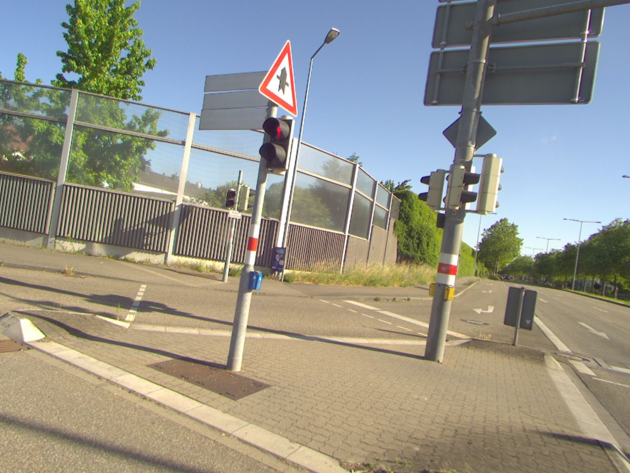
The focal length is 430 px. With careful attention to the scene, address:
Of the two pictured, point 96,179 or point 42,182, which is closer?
point 42,182

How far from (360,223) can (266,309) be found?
1257cm

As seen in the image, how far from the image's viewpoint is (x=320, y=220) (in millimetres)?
18291

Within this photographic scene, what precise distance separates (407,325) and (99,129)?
11748 millimetres

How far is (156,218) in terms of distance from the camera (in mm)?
14650

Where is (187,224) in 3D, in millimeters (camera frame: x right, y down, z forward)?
(-4558, -423, 14997)

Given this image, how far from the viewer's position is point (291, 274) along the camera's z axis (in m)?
16.3

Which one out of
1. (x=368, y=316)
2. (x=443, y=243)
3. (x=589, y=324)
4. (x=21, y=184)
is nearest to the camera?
(x=368, y=316)

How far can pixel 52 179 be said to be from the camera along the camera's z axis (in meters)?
14.2

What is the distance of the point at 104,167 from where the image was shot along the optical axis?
16670 millimetres

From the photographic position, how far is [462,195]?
6.60 meters

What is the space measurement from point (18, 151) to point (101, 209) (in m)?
5.99

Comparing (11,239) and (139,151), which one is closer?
(11,239)

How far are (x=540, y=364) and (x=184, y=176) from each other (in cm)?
1182

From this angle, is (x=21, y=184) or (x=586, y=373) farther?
(x=21, y=184)

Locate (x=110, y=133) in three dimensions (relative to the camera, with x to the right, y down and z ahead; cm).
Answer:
(-708, -344, 1434)

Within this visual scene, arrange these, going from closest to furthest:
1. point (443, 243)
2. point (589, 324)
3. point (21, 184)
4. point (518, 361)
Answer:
point (518, 361), point (21, 184), point (589, 324), point (443, 243)

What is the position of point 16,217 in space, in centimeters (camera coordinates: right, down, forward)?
(-1018, -61, 1385)

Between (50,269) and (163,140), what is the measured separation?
5943 mm

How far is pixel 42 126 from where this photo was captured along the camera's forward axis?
15199 mm

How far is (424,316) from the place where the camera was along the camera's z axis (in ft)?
42.4

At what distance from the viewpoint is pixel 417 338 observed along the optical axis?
8.95m

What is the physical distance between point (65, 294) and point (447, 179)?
739 cm
